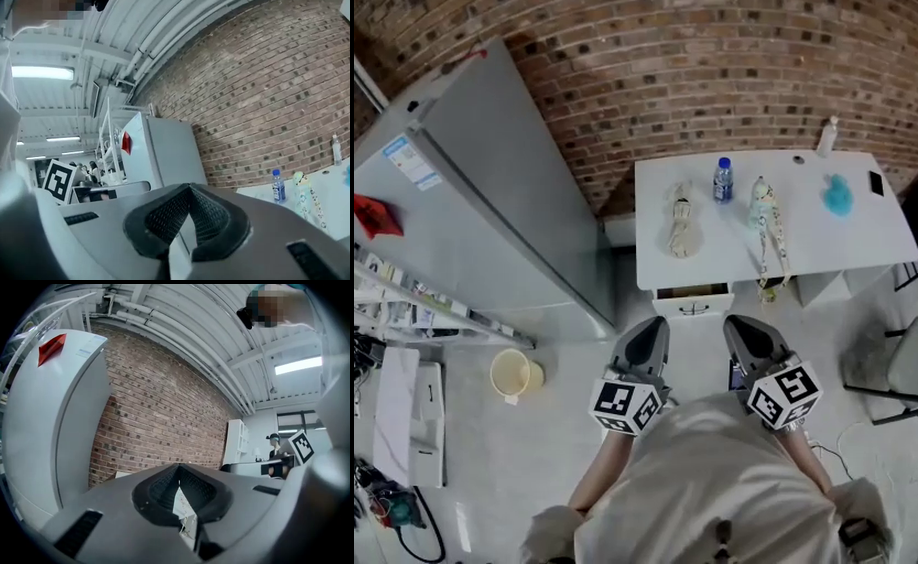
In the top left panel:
The range from the camera to point 215,95 is 85.9 centimeters.
When point 215,101 and point 277,115 are compared by distance to the camera, the closer is point 277,115.
The camera is separated from point 97,102 by 187.1 centimeters.
Ranking point 107,191 and point 229,45 by depth, the farther comes out as point 229,45.
